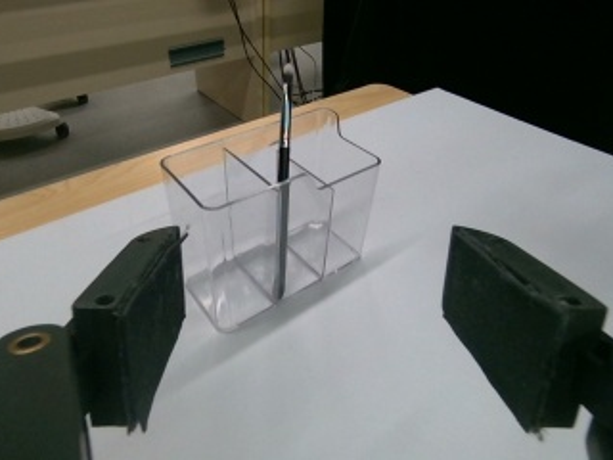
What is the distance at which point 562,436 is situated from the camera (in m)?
0.231

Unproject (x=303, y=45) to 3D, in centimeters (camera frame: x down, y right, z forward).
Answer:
(-75.7, -1.5, 169.4)

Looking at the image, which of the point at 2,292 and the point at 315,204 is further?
the point at 2,292

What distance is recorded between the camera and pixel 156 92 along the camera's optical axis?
2.015m

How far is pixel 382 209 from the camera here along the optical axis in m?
0.375

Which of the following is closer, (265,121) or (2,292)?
(2,292)

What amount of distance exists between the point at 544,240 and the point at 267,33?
4.773 feet

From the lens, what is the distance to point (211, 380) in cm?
23.8

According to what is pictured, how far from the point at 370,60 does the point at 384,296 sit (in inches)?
51.55

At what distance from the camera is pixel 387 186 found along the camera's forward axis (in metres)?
0.404

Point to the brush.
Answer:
[282,173]

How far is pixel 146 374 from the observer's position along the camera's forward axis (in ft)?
0.242

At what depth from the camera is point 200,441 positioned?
211 millimetres

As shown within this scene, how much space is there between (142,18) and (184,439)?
1361 millimetres

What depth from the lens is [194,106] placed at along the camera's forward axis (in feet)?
6.317

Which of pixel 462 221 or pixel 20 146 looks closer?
pixel 462 221

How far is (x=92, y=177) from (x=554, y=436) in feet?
1.442

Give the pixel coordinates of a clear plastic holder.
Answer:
[248, 246]

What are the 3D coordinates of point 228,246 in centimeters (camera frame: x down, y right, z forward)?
(0.9, -4.2, 22.1)
